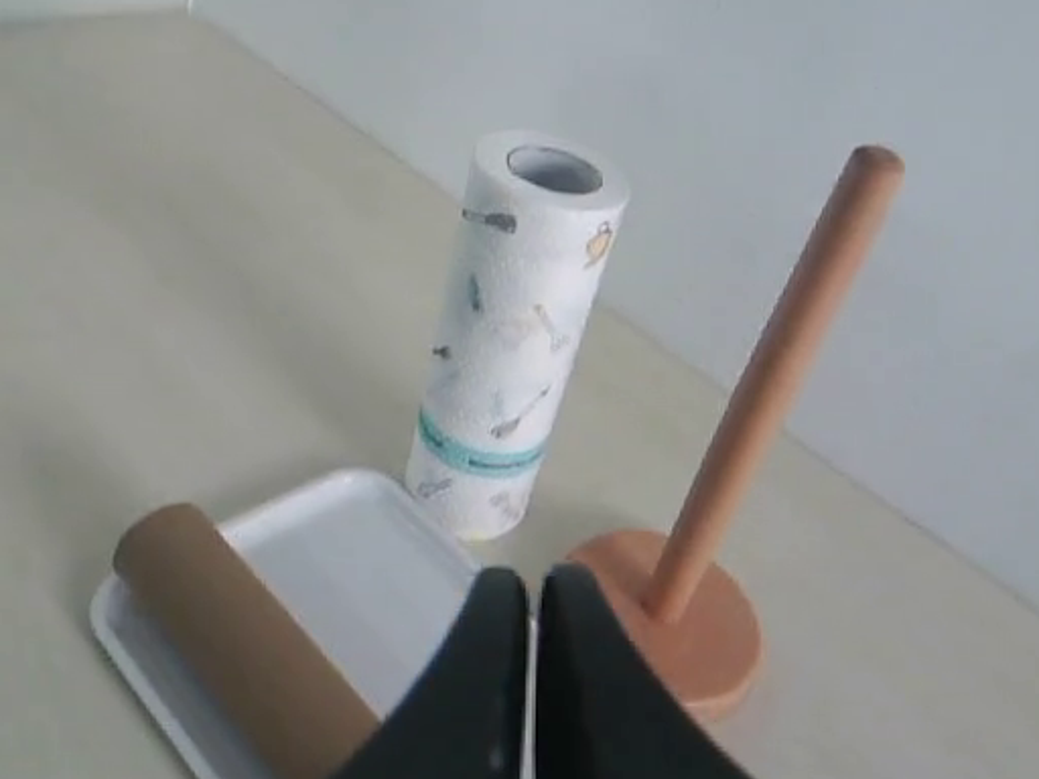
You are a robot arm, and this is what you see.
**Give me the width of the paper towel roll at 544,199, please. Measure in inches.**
2.9in

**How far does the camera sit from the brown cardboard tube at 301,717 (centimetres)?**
44.4cm

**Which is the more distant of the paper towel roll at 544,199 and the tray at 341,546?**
the tray

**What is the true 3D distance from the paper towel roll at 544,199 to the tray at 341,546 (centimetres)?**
25.3cm

